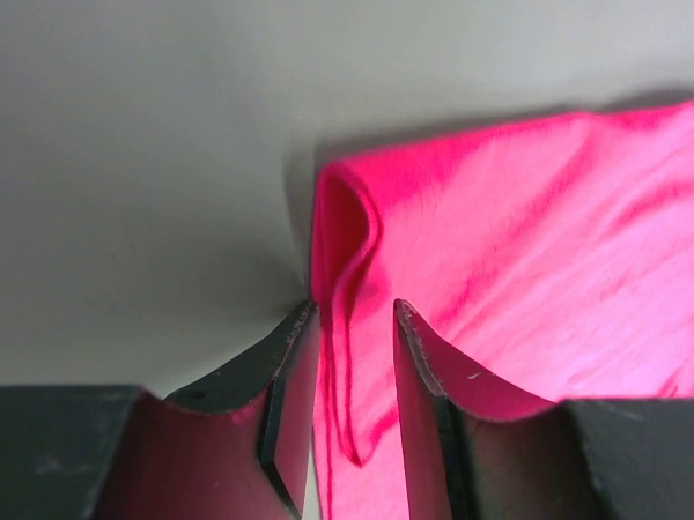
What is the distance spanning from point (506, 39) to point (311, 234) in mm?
92

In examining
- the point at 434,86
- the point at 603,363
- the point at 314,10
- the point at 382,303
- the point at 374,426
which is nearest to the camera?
the point at 314,10

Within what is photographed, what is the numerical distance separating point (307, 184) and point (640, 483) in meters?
0.109

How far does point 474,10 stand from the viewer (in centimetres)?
13.5

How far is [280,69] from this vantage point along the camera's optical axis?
0.360 feet

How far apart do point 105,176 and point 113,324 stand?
3.8 cm

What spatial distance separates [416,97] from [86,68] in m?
0.089

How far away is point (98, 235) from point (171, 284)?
0.073 ft

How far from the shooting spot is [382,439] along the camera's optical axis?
198 mm

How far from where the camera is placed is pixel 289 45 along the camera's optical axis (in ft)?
0.356

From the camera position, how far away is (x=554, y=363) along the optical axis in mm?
271

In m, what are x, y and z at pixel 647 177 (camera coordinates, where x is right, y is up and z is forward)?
(0.156, 0.043, 0.229)

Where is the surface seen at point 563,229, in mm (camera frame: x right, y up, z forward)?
(100, 14, 206)

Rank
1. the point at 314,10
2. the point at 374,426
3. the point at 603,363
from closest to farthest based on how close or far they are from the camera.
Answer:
the point at 314,10 → the point at 374,426 → the point at 603,363

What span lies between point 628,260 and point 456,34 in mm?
198

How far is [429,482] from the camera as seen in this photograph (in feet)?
0.218

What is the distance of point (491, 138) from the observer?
15.4 centimetres

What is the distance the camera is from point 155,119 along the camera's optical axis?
99 mm

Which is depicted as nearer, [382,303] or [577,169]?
[382,303]

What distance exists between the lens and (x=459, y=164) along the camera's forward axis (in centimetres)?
15.1

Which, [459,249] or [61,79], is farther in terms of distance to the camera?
[459,249]

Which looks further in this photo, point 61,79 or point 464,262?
point 464,262

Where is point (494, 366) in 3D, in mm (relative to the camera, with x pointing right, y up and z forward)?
(75, -54, 229)
